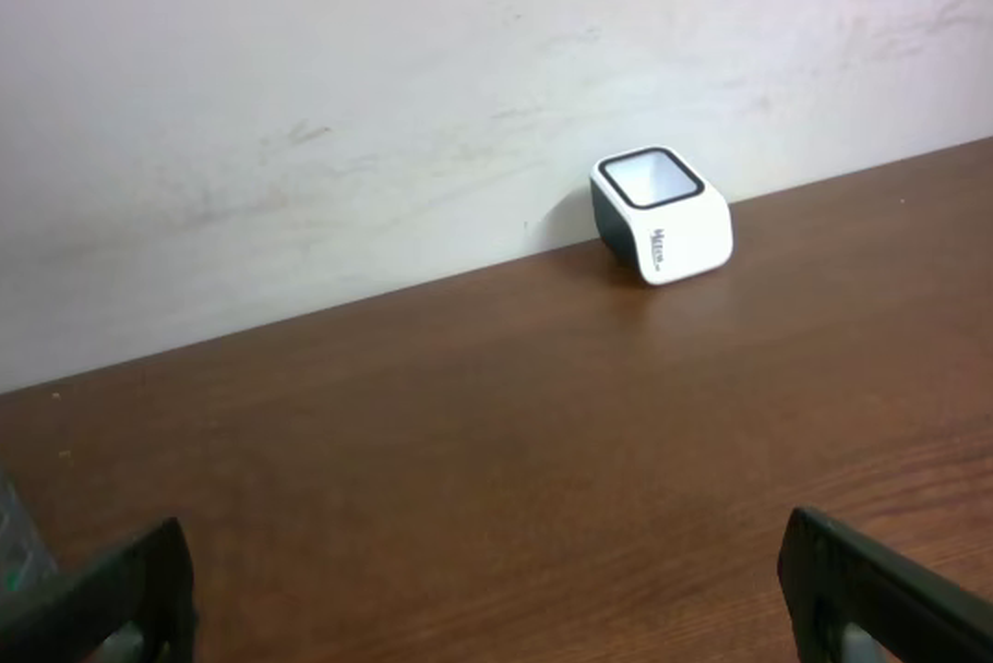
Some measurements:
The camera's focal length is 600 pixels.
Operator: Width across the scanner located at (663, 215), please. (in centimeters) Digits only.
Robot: 11.5
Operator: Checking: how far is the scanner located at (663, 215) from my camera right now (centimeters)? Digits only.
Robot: 50.5
